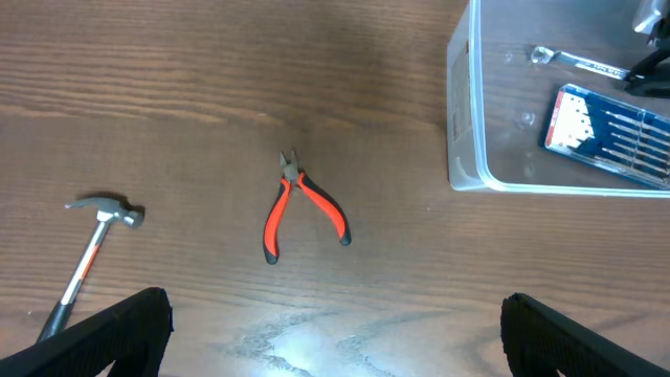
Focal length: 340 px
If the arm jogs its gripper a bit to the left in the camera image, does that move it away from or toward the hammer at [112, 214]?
toward
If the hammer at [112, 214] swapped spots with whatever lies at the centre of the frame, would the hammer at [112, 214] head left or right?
right
